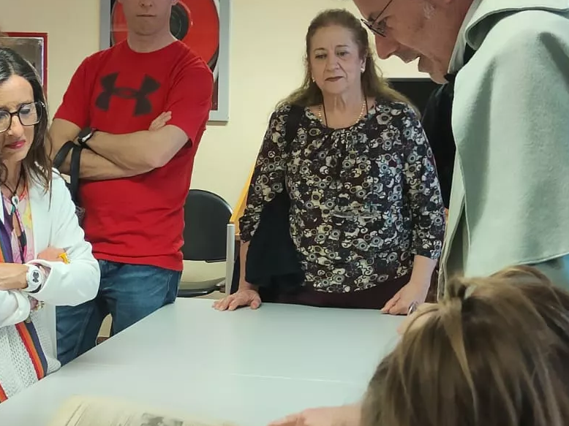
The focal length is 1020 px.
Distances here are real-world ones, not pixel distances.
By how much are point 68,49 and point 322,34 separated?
8.75 ft

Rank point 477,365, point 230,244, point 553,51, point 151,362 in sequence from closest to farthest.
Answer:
point 477,365
point 553,51
point 151,362
point 230,244

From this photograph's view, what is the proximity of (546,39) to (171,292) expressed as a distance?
6.15ft

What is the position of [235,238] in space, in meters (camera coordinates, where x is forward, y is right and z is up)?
(3.95, -0.19, -0.10)

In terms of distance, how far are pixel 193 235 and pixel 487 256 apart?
351 cm

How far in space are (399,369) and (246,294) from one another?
196 cm

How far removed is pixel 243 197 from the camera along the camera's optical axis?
4.41 meters

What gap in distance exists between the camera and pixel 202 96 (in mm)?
2821

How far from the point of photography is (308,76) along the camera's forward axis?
2763 millimetres

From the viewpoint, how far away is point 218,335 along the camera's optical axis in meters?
2.30

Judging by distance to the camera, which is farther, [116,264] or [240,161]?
[240,161]

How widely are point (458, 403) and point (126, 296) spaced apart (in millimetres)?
2073

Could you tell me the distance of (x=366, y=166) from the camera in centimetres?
259

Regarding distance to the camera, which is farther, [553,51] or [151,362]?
[151,362]

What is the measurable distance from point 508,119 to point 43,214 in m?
1.32

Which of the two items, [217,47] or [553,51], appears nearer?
[553,51]

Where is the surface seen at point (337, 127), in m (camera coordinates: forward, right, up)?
(2.66, 0.14, 0.22)

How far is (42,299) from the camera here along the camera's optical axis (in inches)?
78.0

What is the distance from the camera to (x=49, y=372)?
199 cm

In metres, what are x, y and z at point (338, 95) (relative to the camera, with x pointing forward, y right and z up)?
(2.69, 0.14, 0.31)

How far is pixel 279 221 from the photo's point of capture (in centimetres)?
270

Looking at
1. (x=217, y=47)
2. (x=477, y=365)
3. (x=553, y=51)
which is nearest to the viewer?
(x=477, y=365)

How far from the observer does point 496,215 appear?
3.56ft
